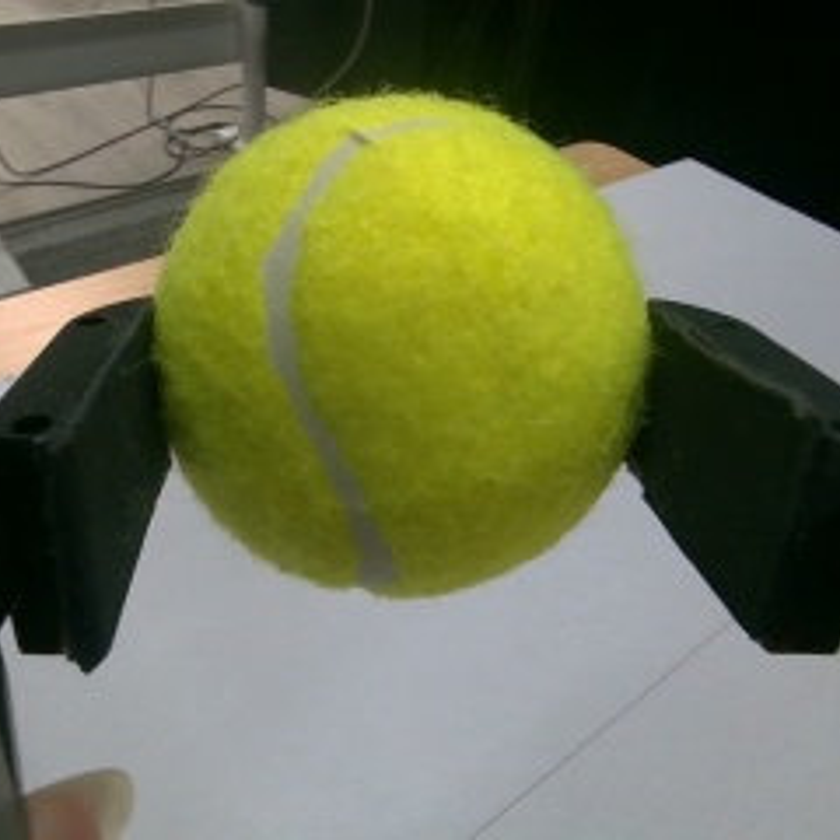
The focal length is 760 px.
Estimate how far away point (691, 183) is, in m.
0.639
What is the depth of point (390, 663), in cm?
28.9
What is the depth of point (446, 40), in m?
1.699
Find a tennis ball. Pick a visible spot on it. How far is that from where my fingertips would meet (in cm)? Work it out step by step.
Where the fingertips would meet: at (383, 387), depth ≈ 10.8 cm
Tennis ball: at (404, 316), depth ≈ 7.0 cm
Forward = object depth − fingertip depth = 7.0 − 10.8 = -3.8 cm
Right of the fingertips ≈ 0.0 cm
Down from the fingertips ≈ -0.5 cm
Straight-line distance = √(forward² + right² + down²) = √((-3.8)² + 0.0² + (-0.5)²) = 3.8 cm
